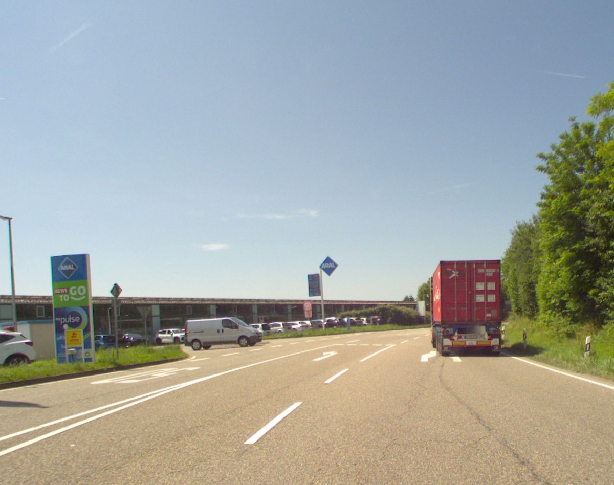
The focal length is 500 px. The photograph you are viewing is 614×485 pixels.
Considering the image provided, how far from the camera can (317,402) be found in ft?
29.5

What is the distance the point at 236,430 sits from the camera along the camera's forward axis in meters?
6.83

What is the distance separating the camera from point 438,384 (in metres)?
11.1

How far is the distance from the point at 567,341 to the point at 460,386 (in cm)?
1448

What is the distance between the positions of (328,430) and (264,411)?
2.02 m

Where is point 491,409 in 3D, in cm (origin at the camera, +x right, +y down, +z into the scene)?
(310, 273, 766)

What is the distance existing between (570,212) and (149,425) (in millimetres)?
19687

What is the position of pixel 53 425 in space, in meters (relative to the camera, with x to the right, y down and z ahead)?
(-3.68, 2.71, 7.58)

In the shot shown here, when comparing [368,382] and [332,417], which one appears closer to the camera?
[332,417]

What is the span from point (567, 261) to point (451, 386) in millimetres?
13325

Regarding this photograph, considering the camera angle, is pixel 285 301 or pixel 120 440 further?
pixel 285 301

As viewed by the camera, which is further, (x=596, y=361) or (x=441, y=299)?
(x=441, y=299)

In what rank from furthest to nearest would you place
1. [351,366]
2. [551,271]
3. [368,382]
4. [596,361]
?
1. [551,271]
2. [351,366]
3. [596,361]
4. [368,382]

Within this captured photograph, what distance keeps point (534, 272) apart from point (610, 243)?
18.0m

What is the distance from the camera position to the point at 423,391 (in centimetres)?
998

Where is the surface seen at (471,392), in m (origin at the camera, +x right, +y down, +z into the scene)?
(3.38, 3.02, 9.48)

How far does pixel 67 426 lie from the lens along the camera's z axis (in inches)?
294

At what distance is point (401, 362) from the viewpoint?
56.8 ft

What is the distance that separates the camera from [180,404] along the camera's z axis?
921 centimetres

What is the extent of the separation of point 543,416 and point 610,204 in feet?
48.7

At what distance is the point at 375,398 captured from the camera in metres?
9.29

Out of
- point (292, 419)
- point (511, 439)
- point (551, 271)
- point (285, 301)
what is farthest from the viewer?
point (285, 301)

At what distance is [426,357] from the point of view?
1926 cm
